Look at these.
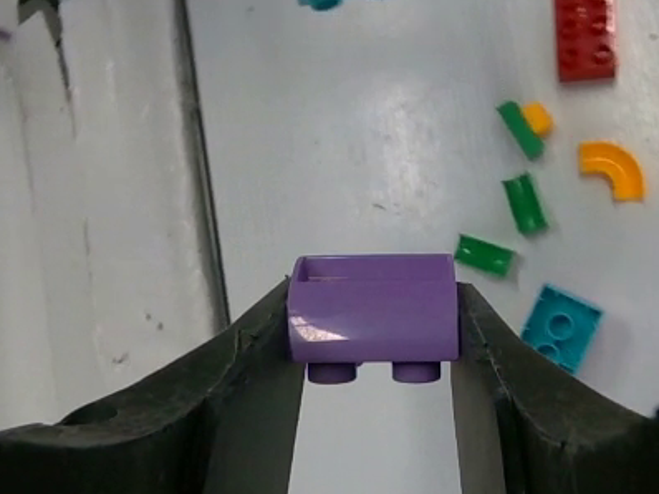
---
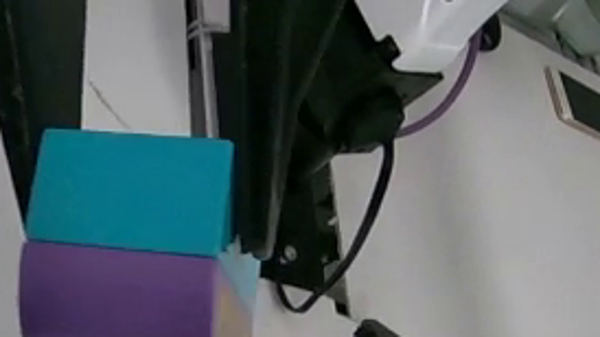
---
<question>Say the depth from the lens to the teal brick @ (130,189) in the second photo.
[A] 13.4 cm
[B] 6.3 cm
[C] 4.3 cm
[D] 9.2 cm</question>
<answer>[A]</answer>
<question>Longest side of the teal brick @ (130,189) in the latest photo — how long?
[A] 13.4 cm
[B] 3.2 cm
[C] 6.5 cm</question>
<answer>[B]</answer>
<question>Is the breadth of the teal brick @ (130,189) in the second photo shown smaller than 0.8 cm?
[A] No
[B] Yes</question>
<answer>[A]</answer>
